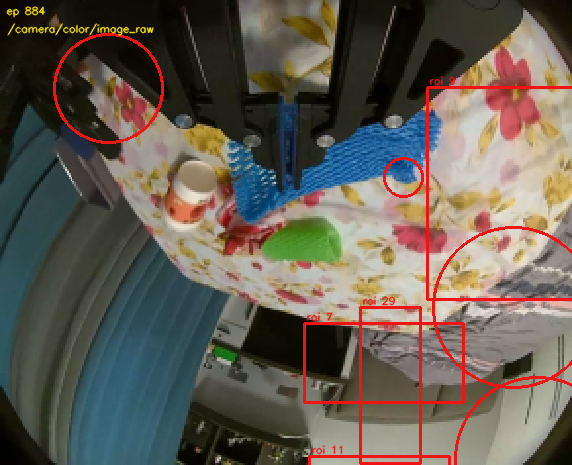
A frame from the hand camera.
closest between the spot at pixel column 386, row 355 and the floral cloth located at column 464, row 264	The floral cloth located at column 464, row 264.
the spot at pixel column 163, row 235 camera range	495mm.
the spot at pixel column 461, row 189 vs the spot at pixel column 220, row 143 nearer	The spot at pixel column 461, row 189.
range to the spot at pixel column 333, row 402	1324mm.
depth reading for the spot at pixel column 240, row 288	601mm.
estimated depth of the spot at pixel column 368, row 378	1296mm.
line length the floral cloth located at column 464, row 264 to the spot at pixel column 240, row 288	548mm.
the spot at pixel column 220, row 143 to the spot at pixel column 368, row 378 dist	1724mm.
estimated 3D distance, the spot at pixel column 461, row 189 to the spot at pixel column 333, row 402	1788mm.
